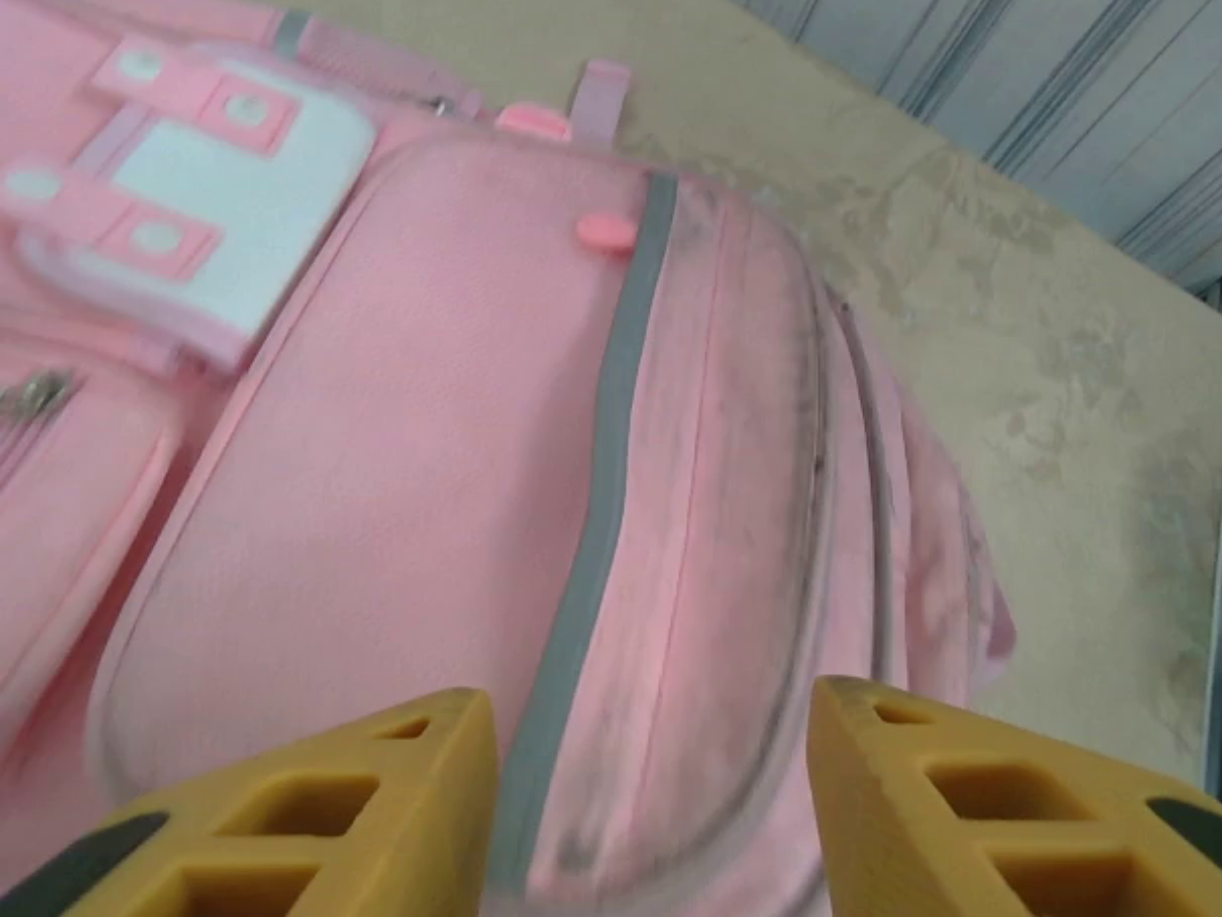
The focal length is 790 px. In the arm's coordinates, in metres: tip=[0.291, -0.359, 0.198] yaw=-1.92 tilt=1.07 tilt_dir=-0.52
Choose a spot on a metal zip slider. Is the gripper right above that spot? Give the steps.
Metal zip slider: pixel (33, 400)
Going straight down, the gripper lands at: (487, 864)
Gap right in the image ≈ -0.131 m
Gap up in the image ≈ 0.090 m
Image right, in the arm's axes = (cos(yaw), sin(yaw)) = (cos(-1.92), sin(-1.92)) = (-0.342, -0.940)
Image up, in the arm's axes = (-sin(yaw), cos(yaw)) = (0.940, -0.342)
Move = gap right · image right + gap up · image up = -0.131 · (-0.342, -0.940) + 0.090 · (0.940, -0.342) = (0.129, 0.092) m
Goal = tip + move = (0.291, -0.359) + (0.129, 0.092) = (0.420, -0.267) m
Distance to move = √(0.129² + 0.092²) = 0.158 m
Lined up (within 0.02 m)? 0.158 ≥ 0.02, so no
